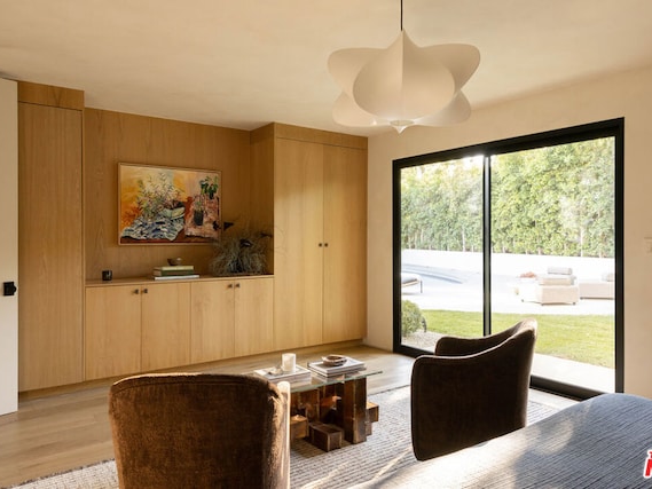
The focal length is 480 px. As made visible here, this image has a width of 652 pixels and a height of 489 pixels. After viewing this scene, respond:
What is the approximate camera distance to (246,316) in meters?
4.74

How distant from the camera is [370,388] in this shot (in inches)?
155

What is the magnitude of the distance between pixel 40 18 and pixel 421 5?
2019 millimetres

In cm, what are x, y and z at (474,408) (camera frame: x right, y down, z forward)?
(69, 76, 222)

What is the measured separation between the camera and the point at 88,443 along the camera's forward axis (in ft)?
9.77

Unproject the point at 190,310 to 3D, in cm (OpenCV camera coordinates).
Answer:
(-123, 61, 442)

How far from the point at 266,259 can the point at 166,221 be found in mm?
1052

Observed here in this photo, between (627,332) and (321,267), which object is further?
(321,267)

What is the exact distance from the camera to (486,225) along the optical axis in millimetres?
4286

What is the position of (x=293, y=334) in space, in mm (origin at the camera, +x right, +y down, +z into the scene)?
(-335, 947, 5044)

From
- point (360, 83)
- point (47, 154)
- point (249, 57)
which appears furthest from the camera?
point (47, 154)

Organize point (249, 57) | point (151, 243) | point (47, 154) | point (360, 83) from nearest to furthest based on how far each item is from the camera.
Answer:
point (360, 83), point (249, 57), point (47, 154), point (151, 243)

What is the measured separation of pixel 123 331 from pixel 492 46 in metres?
3.53

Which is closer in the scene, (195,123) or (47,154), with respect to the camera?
(47,154)

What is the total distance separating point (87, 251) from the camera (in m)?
4.41

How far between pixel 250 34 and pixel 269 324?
2.91 m

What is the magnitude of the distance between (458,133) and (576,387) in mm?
2367

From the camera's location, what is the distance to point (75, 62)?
3257mm

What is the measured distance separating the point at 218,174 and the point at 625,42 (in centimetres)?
370

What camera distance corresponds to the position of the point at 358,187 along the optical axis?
216 inches

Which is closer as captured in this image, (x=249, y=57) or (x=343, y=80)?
(x=343, y=80)

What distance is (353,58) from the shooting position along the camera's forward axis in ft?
6.74

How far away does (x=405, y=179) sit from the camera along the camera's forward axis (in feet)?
16.9
